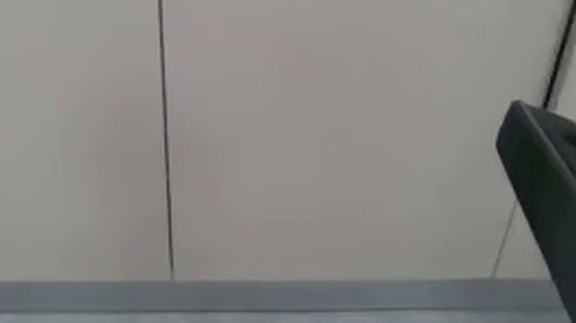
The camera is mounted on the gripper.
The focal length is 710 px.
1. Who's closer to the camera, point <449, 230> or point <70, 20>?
point <70, 20>
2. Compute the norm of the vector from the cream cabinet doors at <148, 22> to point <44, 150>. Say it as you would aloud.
nineteen centimetres
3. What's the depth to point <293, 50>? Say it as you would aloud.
seventy-two centimetres
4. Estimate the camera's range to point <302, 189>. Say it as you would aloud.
eighty-two centimetres
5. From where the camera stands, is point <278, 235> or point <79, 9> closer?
point <79, 9>
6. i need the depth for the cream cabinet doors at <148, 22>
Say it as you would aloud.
sixty-eight centimetres
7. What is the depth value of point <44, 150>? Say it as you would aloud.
seventy-four centimetres
